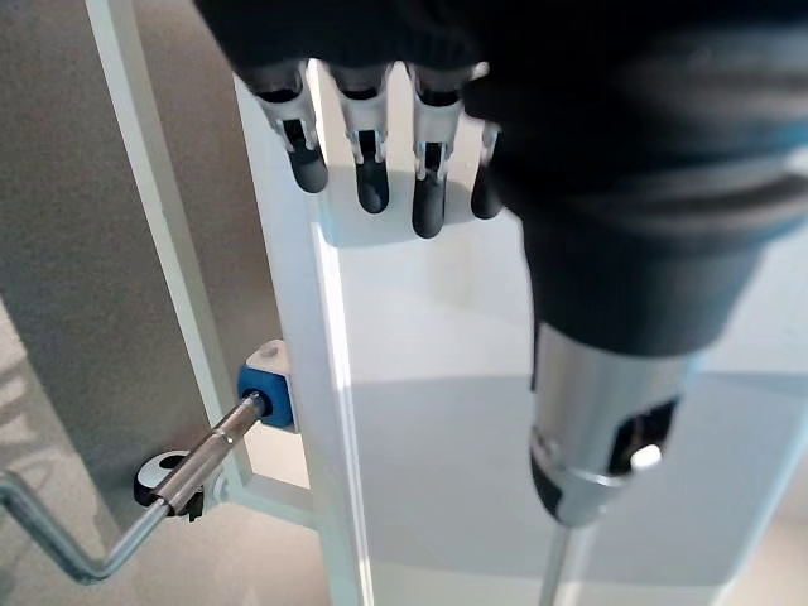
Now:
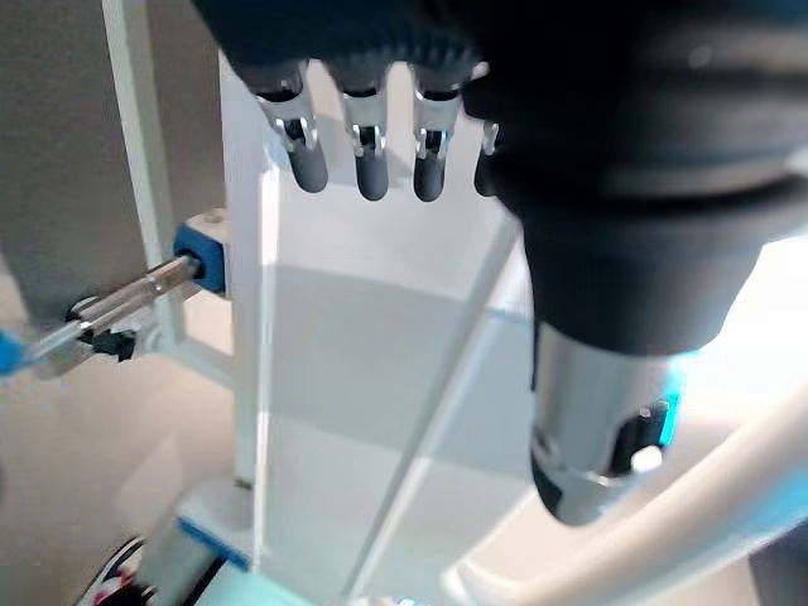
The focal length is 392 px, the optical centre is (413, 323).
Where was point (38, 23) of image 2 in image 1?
[79, 214]
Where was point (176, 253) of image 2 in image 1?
[240, 396]
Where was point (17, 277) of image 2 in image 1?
[83, 454]
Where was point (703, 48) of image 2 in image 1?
on the gripper
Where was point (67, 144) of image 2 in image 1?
[119, 315]
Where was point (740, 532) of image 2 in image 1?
out of view
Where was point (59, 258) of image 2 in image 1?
[122, 425]
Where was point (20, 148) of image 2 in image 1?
[75, 329]
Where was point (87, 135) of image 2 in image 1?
[136, 302]
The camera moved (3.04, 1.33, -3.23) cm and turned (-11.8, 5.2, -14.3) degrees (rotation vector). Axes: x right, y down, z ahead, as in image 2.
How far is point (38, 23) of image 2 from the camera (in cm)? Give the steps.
Same point in image 1: (79, 214)
Lens distortion: too large to triangulate
Depth by eye: about 39.8 cm
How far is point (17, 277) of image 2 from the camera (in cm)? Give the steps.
Same point in image 1: (83, 454)
Lens distortion: small
Without the rotation = (83, 454) rotated by (11.8, -5.2, 14.3) degrees = (13, 284)
Parallax in y = 284 - 277 = 7 px, too small to triangulate
Depth by eye: about 47.9 cm
